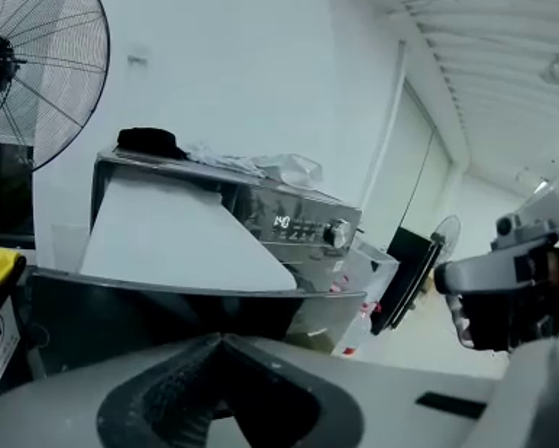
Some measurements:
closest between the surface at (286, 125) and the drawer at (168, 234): drawer at (168, 234)
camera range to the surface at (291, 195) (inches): 16
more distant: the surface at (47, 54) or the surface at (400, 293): surface at (400, 293)
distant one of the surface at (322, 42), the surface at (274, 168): surface at (322, 42)
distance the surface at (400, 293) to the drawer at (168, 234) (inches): 86
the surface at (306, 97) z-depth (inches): 50
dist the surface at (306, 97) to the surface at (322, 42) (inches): 16
